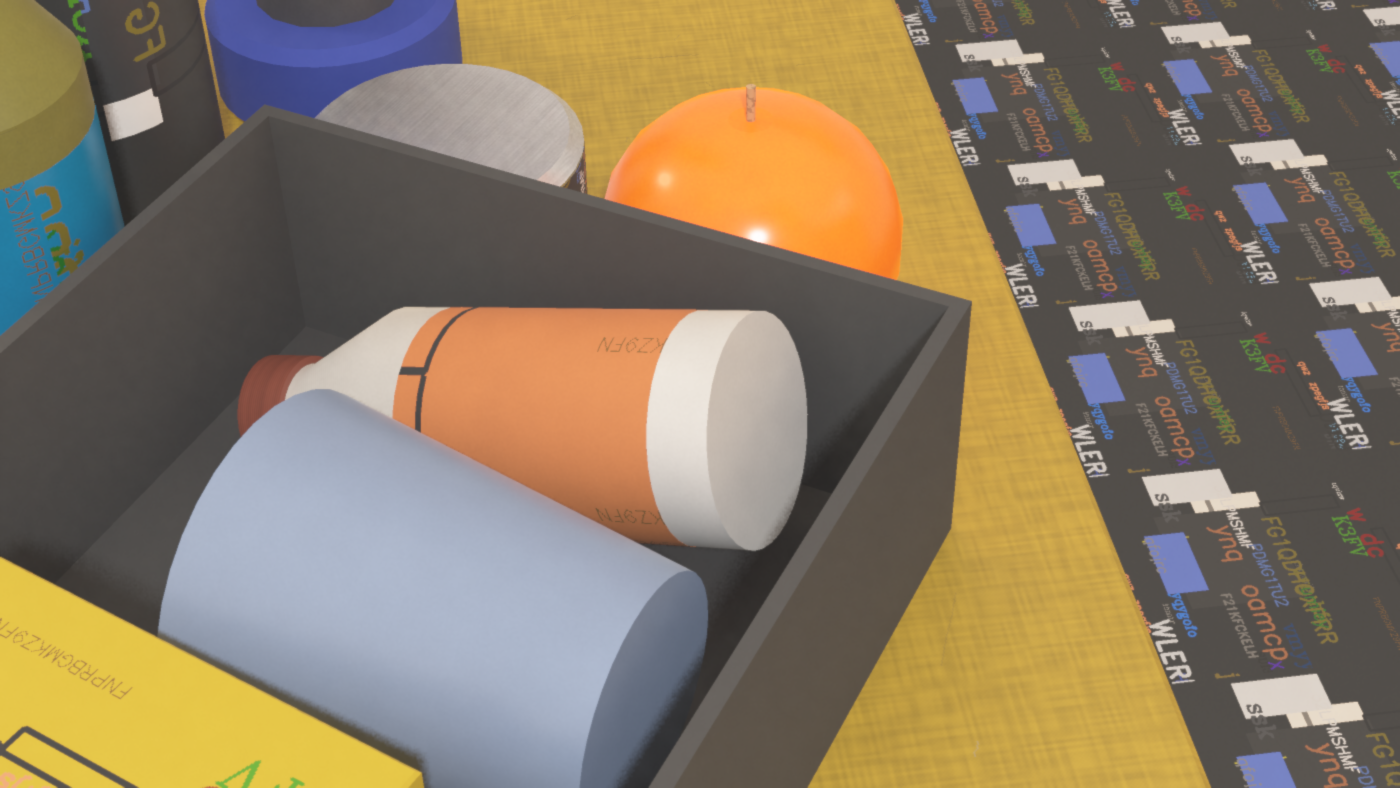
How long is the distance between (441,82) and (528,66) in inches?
2.98

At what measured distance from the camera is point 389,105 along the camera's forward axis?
63.0 centimetres

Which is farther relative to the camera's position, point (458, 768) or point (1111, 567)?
point (1111, 567)

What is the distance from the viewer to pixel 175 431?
0.557 m

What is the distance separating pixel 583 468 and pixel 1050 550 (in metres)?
0.131

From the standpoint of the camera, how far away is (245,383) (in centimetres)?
53.8

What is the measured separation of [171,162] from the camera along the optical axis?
59.7 centimetres

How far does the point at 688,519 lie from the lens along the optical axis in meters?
0.475

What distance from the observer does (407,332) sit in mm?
510

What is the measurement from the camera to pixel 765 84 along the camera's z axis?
700mm

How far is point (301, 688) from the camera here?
0.427 m

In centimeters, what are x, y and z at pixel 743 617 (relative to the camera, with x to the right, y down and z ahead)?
(1.1, 5.5, 51.5)

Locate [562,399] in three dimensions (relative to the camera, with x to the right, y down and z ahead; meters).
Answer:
(-0.032, 0.001, 0.480)

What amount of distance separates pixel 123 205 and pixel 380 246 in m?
0.084

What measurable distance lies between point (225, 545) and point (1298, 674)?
145.4 centimetres

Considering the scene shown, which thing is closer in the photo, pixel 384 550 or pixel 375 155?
pixel 384 550

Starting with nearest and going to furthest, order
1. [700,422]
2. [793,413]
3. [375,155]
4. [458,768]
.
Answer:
[458,768] → [700,422] → [793,413] → [375,155]

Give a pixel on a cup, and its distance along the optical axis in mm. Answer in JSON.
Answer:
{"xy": [434, 605], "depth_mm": 420}
